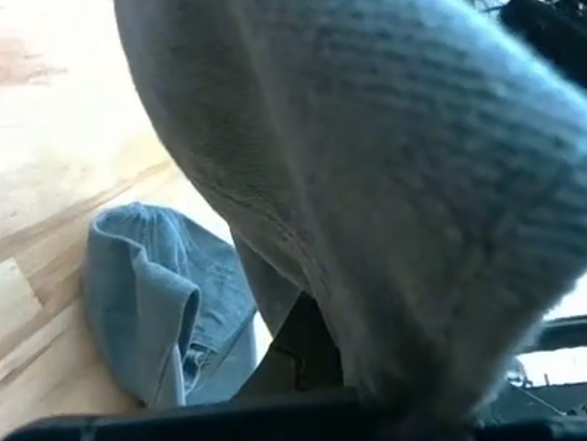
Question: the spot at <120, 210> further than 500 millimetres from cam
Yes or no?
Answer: no

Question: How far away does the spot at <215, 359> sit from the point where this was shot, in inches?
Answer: Estimated at 15.7 inches.

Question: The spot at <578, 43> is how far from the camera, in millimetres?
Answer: 176 millimetres, roughly.

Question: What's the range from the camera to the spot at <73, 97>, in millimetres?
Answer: 358 millimetres from the camera.

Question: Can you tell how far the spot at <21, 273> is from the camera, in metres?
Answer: Roughly 0.291 metres from the viewpoint.

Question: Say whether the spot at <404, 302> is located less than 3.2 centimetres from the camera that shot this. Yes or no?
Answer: no

